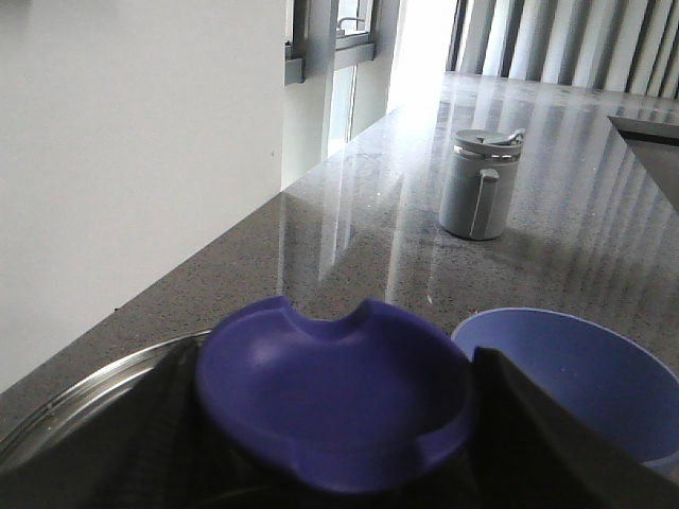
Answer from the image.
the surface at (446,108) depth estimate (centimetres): 144
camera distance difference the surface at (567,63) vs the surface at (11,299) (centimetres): 174
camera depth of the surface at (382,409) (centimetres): 10
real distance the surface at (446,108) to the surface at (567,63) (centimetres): 95
